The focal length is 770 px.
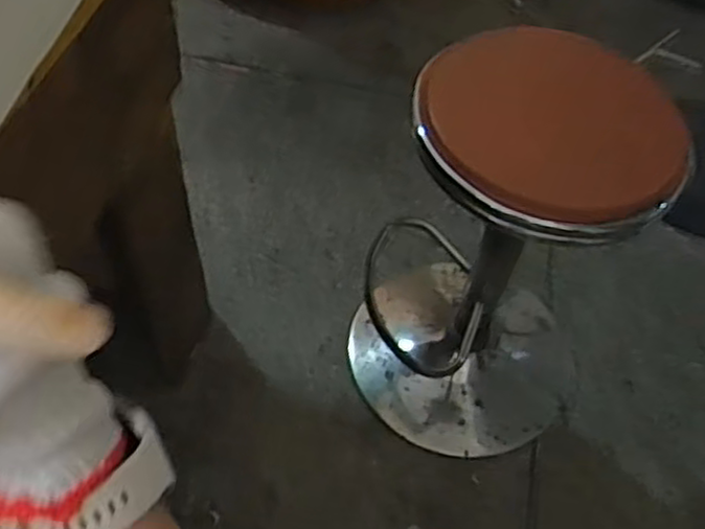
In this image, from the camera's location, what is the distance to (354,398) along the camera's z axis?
121.5 centimetres

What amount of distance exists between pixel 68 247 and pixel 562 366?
2.791ft

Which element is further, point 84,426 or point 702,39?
point 702,39

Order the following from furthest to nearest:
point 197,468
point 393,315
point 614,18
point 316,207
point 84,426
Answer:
1. point 614,18
2. point 316,207
3. point 393,315
4. point 197,468
5. point 84,426

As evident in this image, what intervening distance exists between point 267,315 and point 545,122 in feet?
2.08

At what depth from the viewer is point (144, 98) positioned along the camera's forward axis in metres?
0.82

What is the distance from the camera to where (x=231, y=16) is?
1746 millimetres

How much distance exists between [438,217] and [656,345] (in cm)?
45.5

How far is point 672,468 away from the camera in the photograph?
1171 millimetres

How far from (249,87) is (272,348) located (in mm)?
638

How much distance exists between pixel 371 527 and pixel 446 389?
248 mm

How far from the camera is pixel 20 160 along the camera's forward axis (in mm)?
642

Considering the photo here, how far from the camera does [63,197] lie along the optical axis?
0.72m

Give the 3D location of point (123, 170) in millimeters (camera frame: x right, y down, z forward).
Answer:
(-242, -99, 812)

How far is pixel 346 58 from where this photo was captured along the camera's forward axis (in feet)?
5.48

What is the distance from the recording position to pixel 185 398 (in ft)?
4.05

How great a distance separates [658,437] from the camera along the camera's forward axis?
3.947 feet

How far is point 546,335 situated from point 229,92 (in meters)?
0.84

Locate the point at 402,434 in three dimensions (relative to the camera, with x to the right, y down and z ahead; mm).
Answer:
(80, 273, 1228)

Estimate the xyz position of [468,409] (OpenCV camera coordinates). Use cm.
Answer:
(18.3, 22.9, 120.8)

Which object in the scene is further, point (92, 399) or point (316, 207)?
point (316, 207)

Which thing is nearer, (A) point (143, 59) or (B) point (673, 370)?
(A) point (143, 59)

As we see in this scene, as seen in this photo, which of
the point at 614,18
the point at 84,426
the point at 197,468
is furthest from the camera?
the point at 614,18
